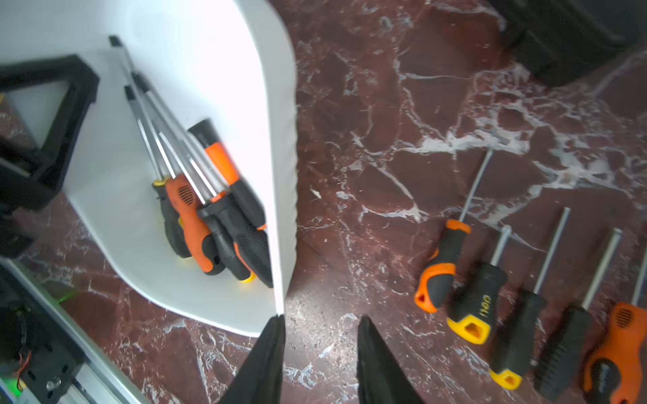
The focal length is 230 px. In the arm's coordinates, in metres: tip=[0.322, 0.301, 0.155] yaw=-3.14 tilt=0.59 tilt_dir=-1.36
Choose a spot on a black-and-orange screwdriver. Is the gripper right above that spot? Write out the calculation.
Black-and-orange screwdriver: pixel (436, 278)
Going straight down, the gripper lands at: (339, 268)
Error right in the picture ≈ 0.087 m
Error up in the picture ≈ -0.001 m
Picture right, in the arm's axes = (cos(yaw), sin(yaw)) = (cos(-3.14), sin(-3.14)) = (-1.000, -0.002)
Picture up, in the arm's axes = (-sin(yaw), cos(yaw)) = (0.002, -1.000)
Move = error right × picture right + error up × picture up = 0.087 × (-1.000, -0.002) + (-0.001) × (0.002, -1.000) = (-0.087, 0.001) m
Target = tip + move = (0.322, 0.301) + (-0.087, 0.001) = (0.235, 0.302) m
Distance to move = √((-0.087)² + 0.001²) = 0.087 m
Lined up (within 0.02 m)? 0.087 ≥ 0.02, so no
